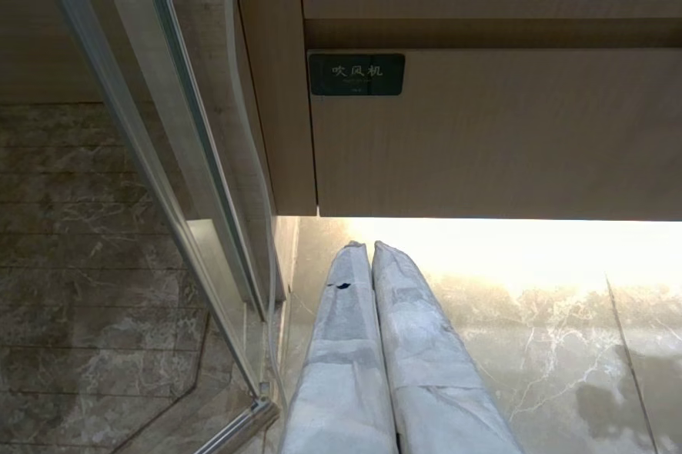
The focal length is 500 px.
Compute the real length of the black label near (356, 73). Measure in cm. 9.5 centimeters
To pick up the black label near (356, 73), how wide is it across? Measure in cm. 4.2 centimeters
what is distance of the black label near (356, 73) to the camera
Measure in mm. 503 millimeters
